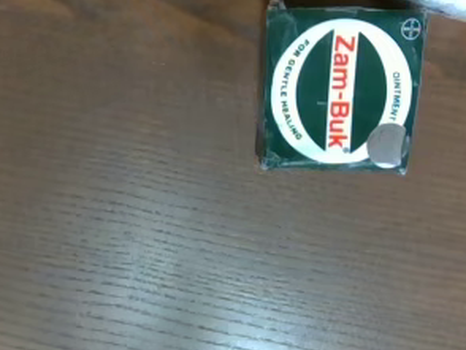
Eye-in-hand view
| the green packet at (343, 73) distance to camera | 19.9 centimeters |
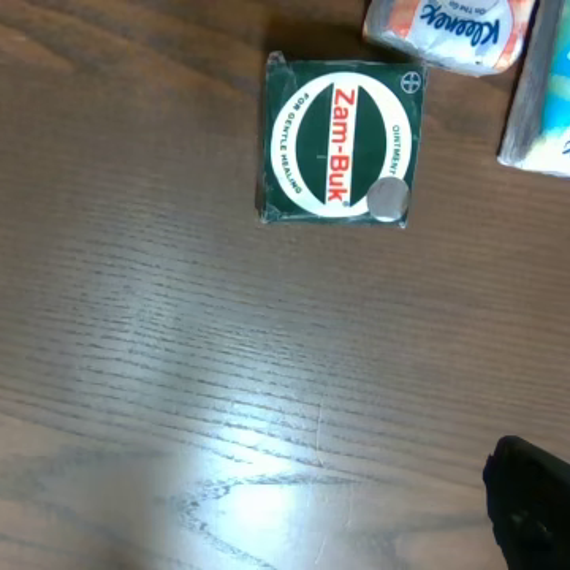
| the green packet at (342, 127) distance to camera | 19.9 centimeters |
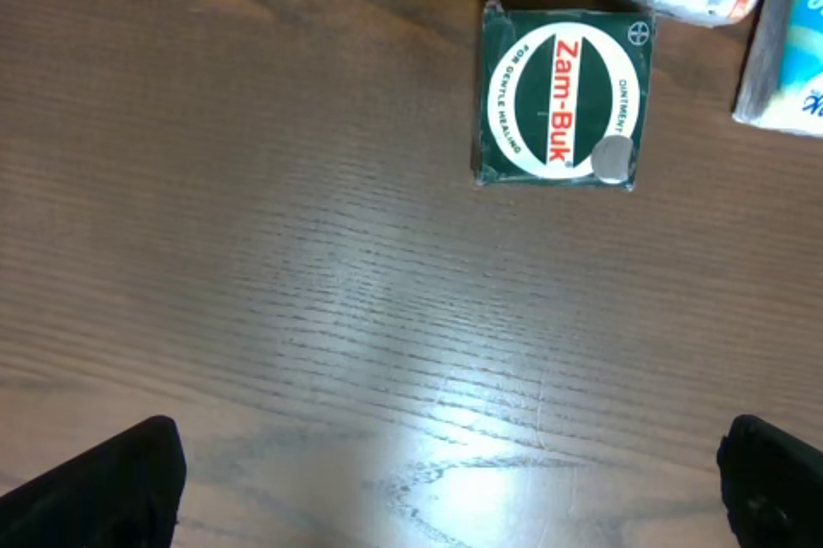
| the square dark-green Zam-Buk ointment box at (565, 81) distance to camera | 20.0 centimeters |
